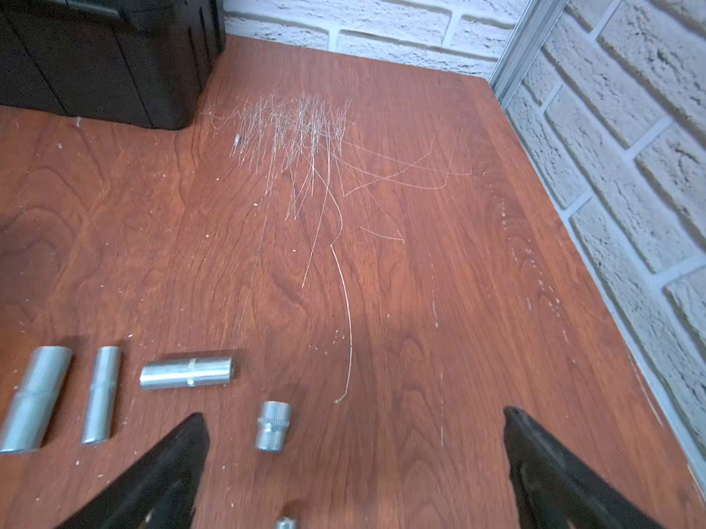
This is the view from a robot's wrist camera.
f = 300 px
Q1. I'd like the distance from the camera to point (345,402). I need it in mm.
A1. 190 mm

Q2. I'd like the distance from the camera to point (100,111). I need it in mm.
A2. 266 mm

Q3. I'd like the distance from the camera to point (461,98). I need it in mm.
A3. 423 mm

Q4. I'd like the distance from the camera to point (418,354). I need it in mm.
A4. 215 mm

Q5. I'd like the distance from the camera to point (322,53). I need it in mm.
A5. 417 mm

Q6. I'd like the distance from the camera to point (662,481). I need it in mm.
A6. 209 mm

